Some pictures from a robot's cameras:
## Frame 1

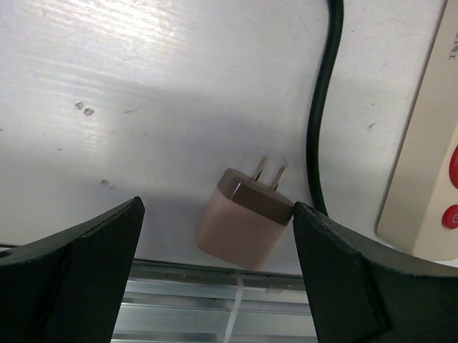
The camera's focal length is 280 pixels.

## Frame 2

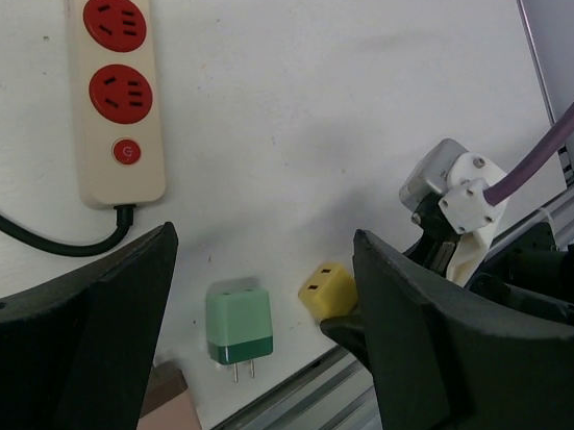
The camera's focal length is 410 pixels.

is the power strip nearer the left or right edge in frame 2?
left
